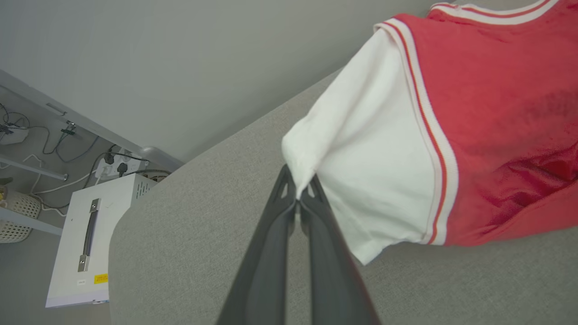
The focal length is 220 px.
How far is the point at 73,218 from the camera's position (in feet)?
2.04

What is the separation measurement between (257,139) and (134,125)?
340 millimetres

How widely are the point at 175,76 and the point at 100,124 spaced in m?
0.20

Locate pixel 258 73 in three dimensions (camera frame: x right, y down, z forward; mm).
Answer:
(-70, -196, 524)

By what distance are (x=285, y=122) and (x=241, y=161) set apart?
0.300 feet

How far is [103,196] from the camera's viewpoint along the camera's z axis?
24.95 inches

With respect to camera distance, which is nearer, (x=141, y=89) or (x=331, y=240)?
(x=331, y=240)

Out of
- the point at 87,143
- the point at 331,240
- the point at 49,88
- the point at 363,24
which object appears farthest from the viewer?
the point at 87,143

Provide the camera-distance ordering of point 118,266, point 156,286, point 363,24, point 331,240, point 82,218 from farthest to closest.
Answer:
1. point 82,218
2. point 363,24
3. point 118,266
4. point 156,286
5. point 331,240

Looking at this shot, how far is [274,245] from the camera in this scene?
65 millimetres

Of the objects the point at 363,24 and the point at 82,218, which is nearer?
the point at 363,24

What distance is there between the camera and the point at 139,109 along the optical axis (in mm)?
471

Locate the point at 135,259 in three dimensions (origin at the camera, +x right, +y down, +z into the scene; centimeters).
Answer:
(-22.5, 15.4, 31.8)

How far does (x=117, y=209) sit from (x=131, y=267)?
1.247 feet

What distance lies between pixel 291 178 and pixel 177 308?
0.29m

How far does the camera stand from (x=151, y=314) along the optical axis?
0.898 ft

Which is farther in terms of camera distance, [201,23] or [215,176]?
[201,23]

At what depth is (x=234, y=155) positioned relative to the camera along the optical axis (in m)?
0.35

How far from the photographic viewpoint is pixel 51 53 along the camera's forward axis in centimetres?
32.4

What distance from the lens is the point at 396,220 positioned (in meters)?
0.15

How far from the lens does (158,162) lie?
2.006 feet

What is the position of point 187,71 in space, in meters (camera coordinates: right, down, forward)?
(-0.206, -0.173, 0.447)

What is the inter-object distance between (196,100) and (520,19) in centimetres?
53.6
